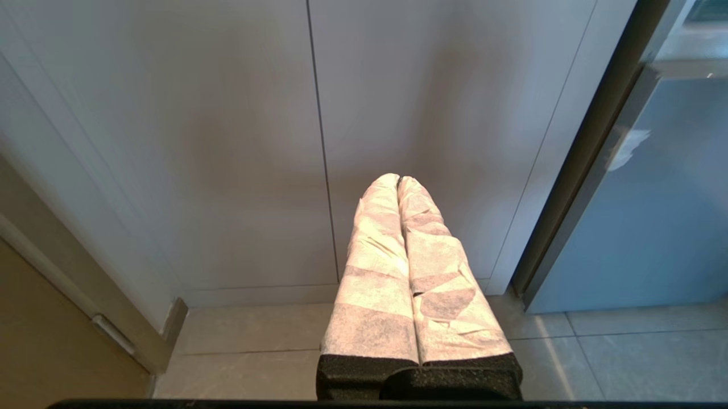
Operator: Could you figure out which of the surface at (624, 377) and the surface at (513, 29) is farther away? Tell me briefly.
Robot: The surface at (624, 377) is the farther one.
Operator: Depth reading at the surface at (638, 347)? Tell me briefly.
Robot: Close to 108.4 centimeters.
Operator: If you measured straight from the surface at (513, 29) to the surface at (697, 49) with a ruler, what would you get? Tell me briefly.
Robot: I'd say 32.8 centimeters.
Operator: Please tell me whether the surface at (313, 226) or the surface at (697, 49) is farther from the camera. Tell me briefly.
Robot: The surface at (313, 226) is the farther one.
